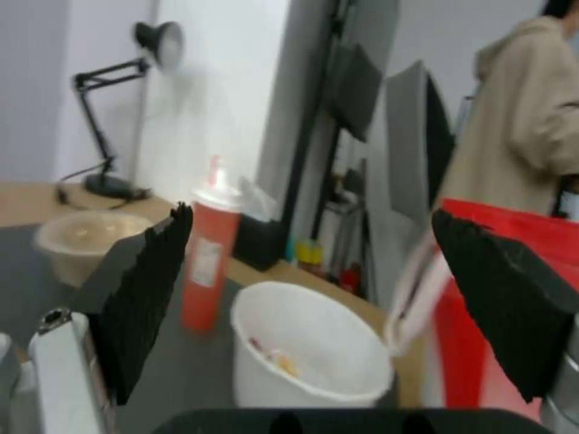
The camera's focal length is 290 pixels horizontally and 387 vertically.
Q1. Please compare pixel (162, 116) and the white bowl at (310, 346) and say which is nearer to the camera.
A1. Looks like the white bowl at (310, 346).

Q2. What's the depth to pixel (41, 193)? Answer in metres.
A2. I'd say 0.817 metres.

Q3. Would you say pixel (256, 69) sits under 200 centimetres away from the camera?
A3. Yes.

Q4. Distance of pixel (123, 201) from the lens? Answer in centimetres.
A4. About 96.0 centimetres.

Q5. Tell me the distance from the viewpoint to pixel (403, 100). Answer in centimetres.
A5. 173.9 centimetres from the camera.

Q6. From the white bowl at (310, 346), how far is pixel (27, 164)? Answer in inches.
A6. Best guess: 52.6 inches.

